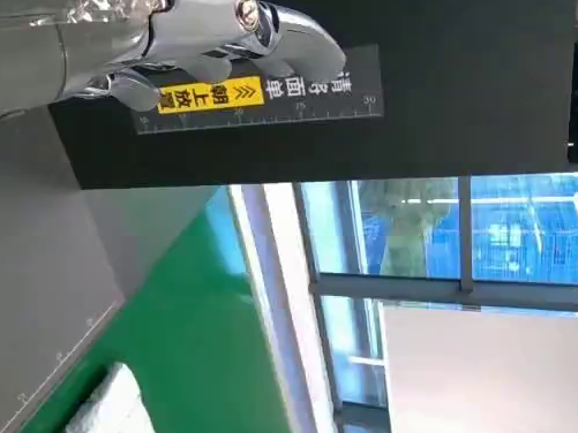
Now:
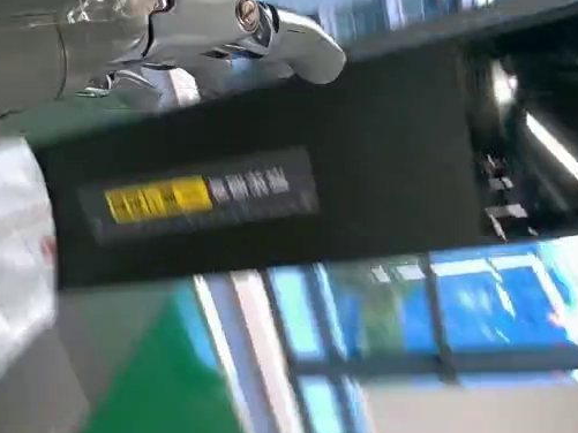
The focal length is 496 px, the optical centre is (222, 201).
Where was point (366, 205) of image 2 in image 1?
[436, 114]
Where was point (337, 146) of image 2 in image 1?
[413, 44]
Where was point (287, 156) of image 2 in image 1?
[355, 52]
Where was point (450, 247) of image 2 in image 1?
[525, 167]
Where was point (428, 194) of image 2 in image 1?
[511, 105]
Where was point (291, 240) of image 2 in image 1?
[347, 147]
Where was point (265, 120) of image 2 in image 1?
[335, 9]
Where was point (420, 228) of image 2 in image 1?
[494, 144]
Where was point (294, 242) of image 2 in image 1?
[350, 150]
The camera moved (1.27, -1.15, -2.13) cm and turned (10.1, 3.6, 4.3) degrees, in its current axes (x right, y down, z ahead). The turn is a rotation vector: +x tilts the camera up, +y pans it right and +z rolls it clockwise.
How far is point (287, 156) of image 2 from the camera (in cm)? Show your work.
Match in image 1: (355, 52)
Lens distortion: small
With the camera's turn undone = (355, 52) rotated by (-10.1, -3.6, -4.3) degrees = (310, 137)
Parallax in x = 310 - 287 = 23 px
Pixels from centre = 310 - 222 = 88 px
Depth = (focal length * move right - pixels from centre * move ahead) / parallax = (496 * 1.27 - 88 * (-2.13)) / 23 = (629.92 - (-187.44)) / 23 = 817.36 / 23 = 35.5 cm
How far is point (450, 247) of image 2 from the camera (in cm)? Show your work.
Match in image 1: (525, 167)
Lens distortion: small
With the camera's turn undone = (525, 167) rotated by (-10.1, -3.6, -4.3) degrees = (484, 234)
Parallax in x = 484 - 450 = 34 px
Pixels from centre = 484 - 222 = 262 px
Depth = (focal length * move right - pixels from centre * move ahead) / parallax = (496 * 1.27 - 262 * (-2.13)) / 34 = (629.92 - (-558.06)) / 34 = 1187.98 / 34 = 34.9 cm
